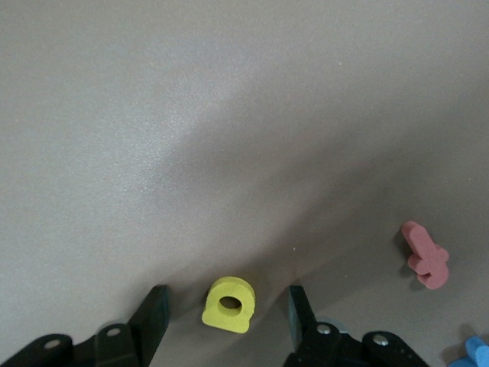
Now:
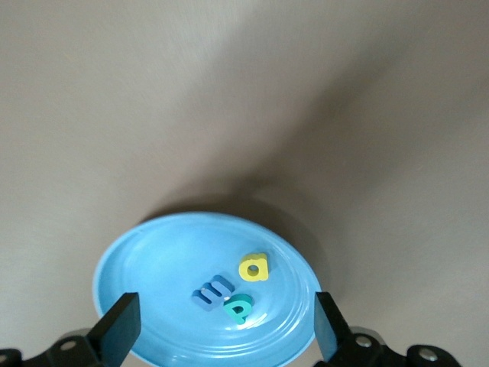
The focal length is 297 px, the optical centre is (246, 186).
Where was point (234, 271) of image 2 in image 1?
out of view
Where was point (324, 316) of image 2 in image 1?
on the gripper
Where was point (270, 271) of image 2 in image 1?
out of view
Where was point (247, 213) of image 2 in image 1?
out of view
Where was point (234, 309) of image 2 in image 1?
out of view
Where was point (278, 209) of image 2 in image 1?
out of view
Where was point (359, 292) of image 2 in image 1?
out of view
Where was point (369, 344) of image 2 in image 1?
on the gripper
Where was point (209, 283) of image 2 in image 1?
out of view
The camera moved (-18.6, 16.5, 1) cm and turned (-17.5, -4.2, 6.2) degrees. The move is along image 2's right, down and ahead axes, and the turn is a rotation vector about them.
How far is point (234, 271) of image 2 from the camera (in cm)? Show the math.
In image 1: out of view, so can't triangulate
Estimated depth ≈ 26.0 cm
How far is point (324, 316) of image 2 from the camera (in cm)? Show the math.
In image 1: it moves with the camera, so can't triangulate
Estimated depth ≈ 12.8 cm
